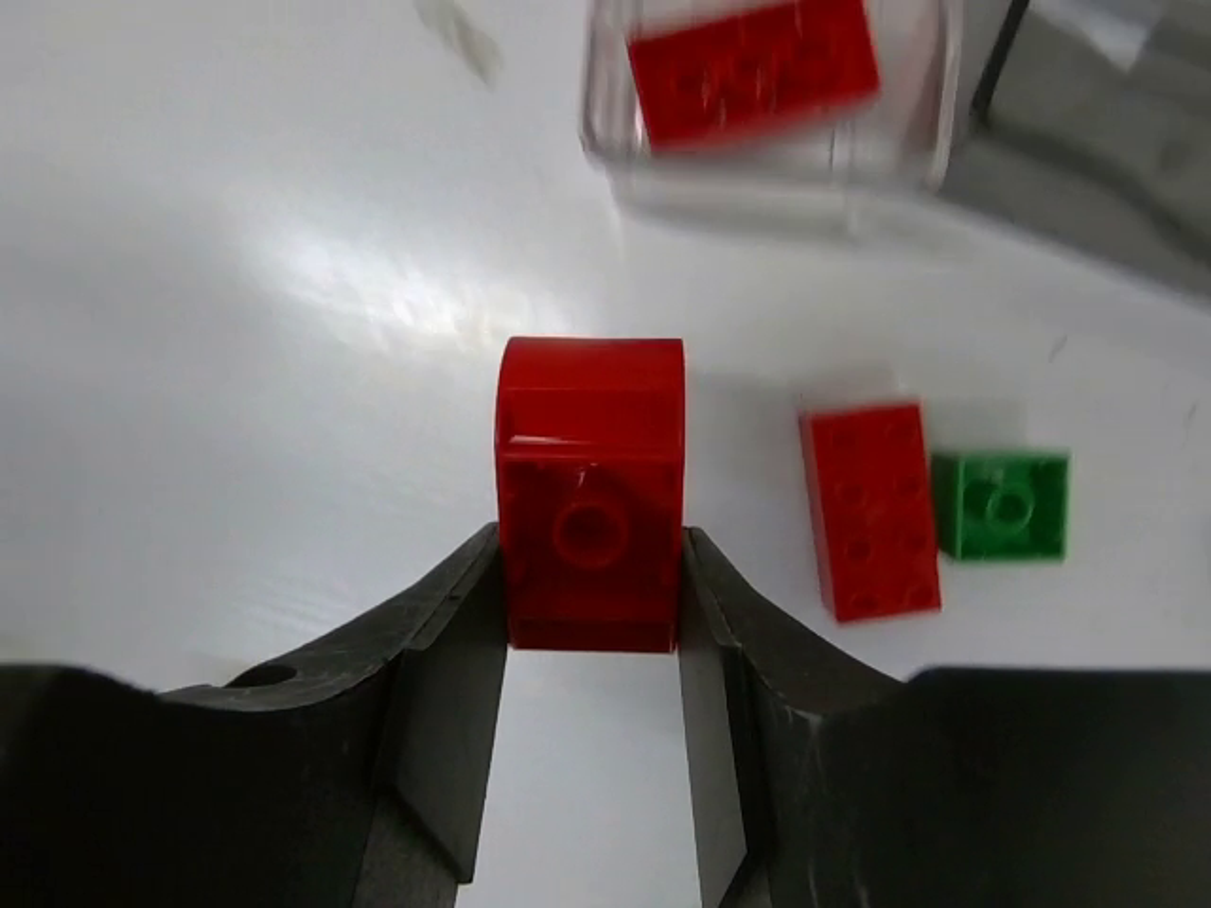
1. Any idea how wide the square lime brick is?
3.7 cm
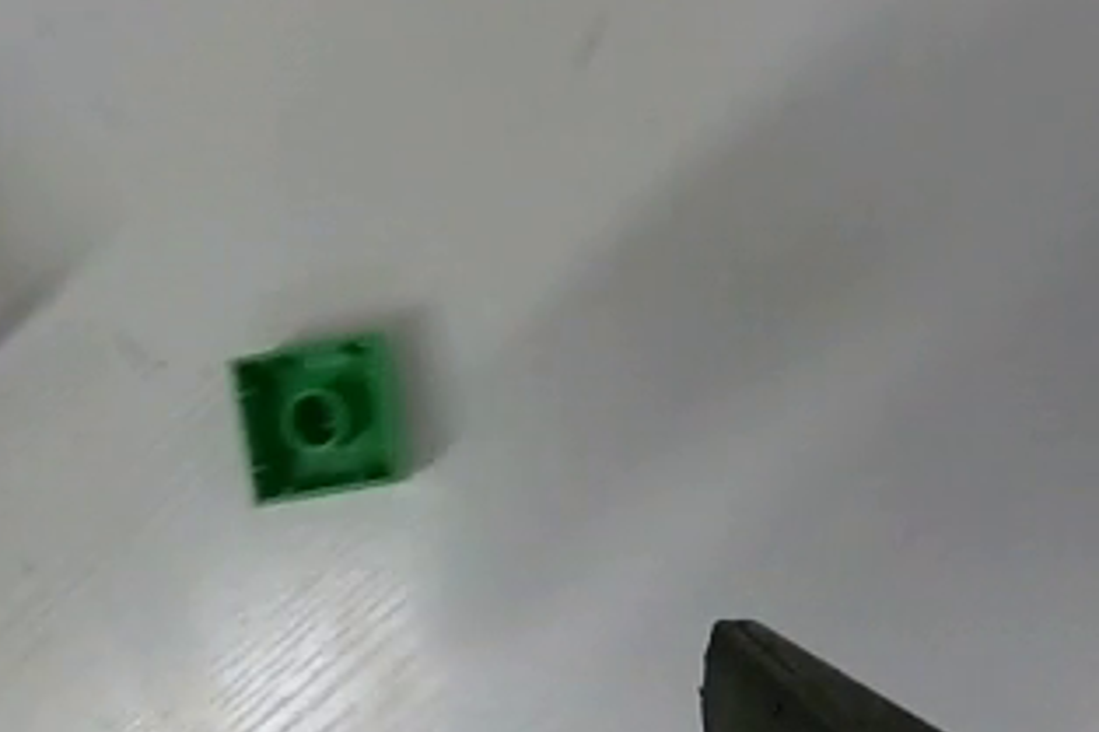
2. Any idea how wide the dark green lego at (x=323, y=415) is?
3.5 cm
